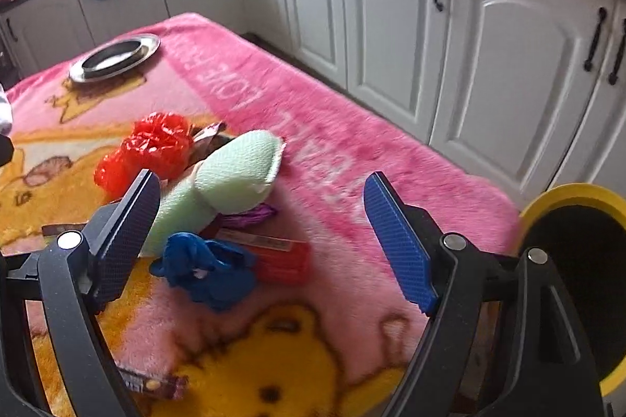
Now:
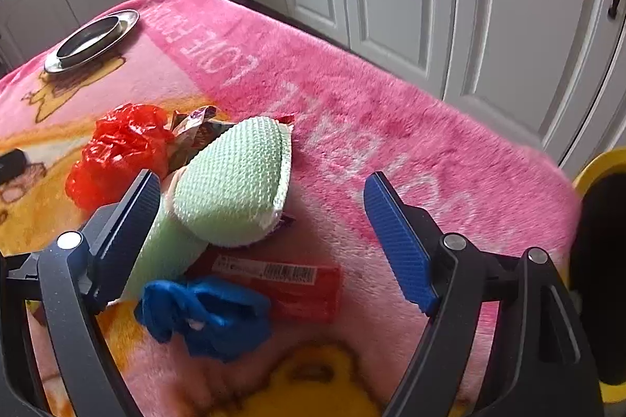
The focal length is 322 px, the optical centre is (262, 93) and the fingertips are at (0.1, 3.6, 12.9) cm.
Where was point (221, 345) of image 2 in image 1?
[217, 291]
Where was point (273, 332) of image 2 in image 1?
[257, 286]
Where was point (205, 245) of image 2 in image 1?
[215, 215]
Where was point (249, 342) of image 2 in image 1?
[239, 292]
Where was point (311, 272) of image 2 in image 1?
[288, 243]
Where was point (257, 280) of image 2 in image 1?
[248, 245]
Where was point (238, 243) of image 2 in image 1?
[239, 218]
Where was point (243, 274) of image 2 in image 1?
[237, 242]
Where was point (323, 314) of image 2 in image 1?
[296, 276]
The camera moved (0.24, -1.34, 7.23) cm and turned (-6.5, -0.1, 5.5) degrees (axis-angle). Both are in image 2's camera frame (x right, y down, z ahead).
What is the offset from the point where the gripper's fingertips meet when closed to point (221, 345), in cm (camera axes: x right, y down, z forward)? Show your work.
Match in image 1: (217, 291)
Lens distortion: too large to triangulate
Depth by eye ≈ 12.1 cm
Right of the camera ≈ -2.0 cm
Down from the camera ≈ 12.4 cm
From the fingertips = (right, down, depth) - fingertips = (-2.0, 12.4, 12.1) - (0.1, 3.6, 12.9) = (-2.1, 8.8, -0.8) cm
If I closed now, would that point be between the fingertips? no
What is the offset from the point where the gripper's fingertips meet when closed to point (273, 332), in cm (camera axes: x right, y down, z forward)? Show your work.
Match in image 1: (257, 286)
Lens distortion: too large to triangulate
Depth by eye ≈ 14.4 cm
Right of the camera ≈ 0.6 cm
Down from the camera ≈ 13.4 cm
From the fingertips = (right, down, depth) - fingertips = (0.6, 13.4, 14.4) - (0.1, 3.6, 12.9) = (0.5, 9.8, 1.5) cm
If I closed now, would that point be between the fingertips? no
